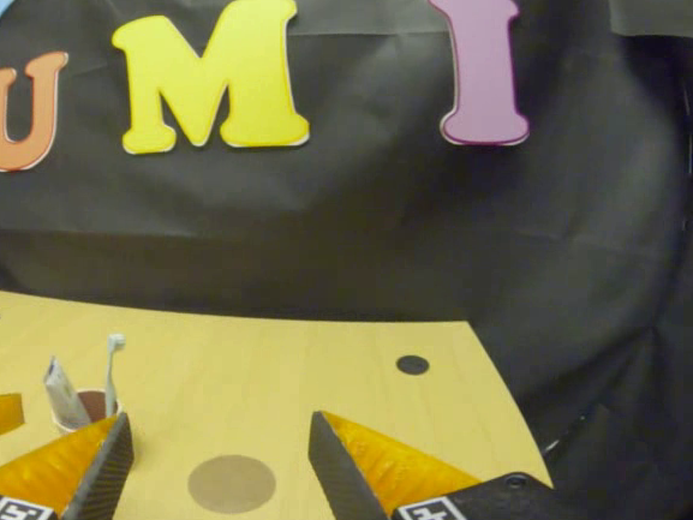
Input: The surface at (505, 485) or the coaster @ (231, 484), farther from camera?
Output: My answer is the coaster @ (231, 484).
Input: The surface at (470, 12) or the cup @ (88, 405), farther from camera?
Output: My answer is the surface at (470, 12).
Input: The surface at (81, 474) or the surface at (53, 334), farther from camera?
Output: My answer is the surface at (53, 334).
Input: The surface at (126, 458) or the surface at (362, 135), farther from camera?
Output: My answer is the surface at (362, 135).
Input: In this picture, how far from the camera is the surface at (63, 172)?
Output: 23.4 in or so.
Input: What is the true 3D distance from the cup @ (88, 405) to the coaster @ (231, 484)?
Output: It's about 6.6 in.
